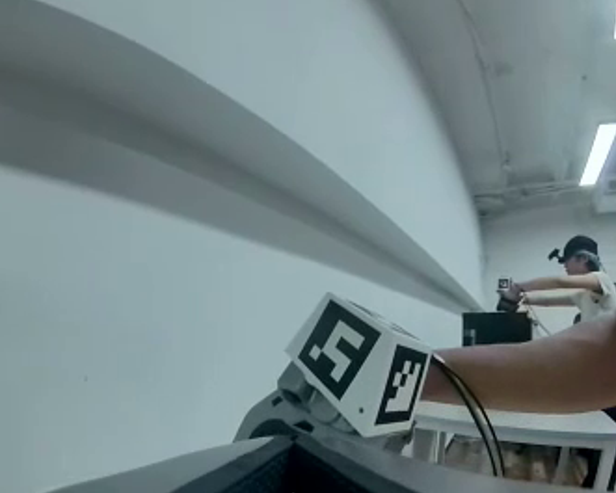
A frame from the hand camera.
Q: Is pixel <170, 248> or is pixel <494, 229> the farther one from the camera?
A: pixel <494, 229>
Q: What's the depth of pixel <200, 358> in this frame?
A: 49.1 centimeters
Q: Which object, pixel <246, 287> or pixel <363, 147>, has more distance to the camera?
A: pixel <363, 147>
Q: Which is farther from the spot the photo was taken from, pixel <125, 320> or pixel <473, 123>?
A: pixel <473, 123>
